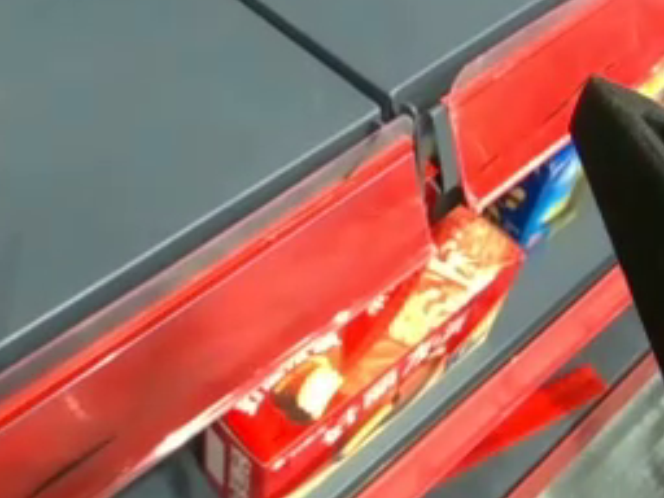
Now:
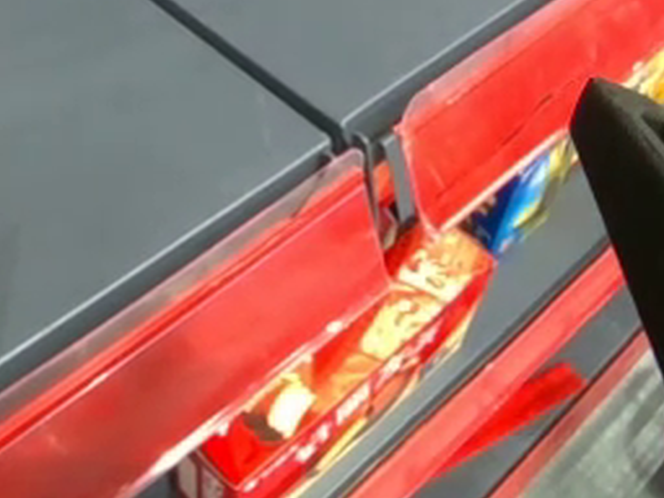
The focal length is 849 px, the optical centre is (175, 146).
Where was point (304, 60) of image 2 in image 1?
[354, 34]
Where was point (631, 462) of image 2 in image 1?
[652, 468]
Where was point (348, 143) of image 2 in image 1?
[397, 112]
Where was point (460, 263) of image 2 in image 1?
[489, 254]
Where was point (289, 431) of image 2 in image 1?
[317, 413]
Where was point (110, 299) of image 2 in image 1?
[170, 249]
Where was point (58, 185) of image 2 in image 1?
[119, 144]
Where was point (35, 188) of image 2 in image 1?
[97, 145]
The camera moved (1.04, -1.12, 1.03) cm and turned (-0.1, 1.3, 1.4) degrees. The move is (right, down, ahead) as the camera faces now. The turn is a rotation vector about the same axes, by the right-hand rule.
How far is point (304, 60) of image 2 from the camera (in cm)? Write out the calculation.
Same point in image 1: (354, 34)
Lens distortion: small
With the camera's turn undone = (354, 34) rotated by (0.1, -1.3, -1.4) degrees = (331, 29)
Disparity in y = 29 - 60 = -31 px
Pixels from centre = 29 - 146 = -117 px
Depth = (focal length * move down - pixels from centre * move ahead) / disparity = (849 * (-1.12) - (-117) * 1.03) / (-31) = (-950.88 - (-120.51)) / (-31) = -830.37 / (-31) = 26.8 cm
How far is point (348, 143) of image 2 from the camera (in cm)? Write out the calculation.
Same point in image 1: (397, 112)
Lens distortion: small
With the camera's turn undone = (397, 112) rotated by (0.1, -1.3, -1.4) degrees = (376, 106)
Disparity in y = 106 - 143 = -37 px
Pixels from centre = 106 - 146 = -40 px
Depth = (focal length * move down - pixels from centre * move ahead) / disparity = (849 * (-1.12) - (-40) * 1.03) / (-37) = (-950.88 - (-41.2)) / (-37) = -909.68 / (-37) = 24.6 cm
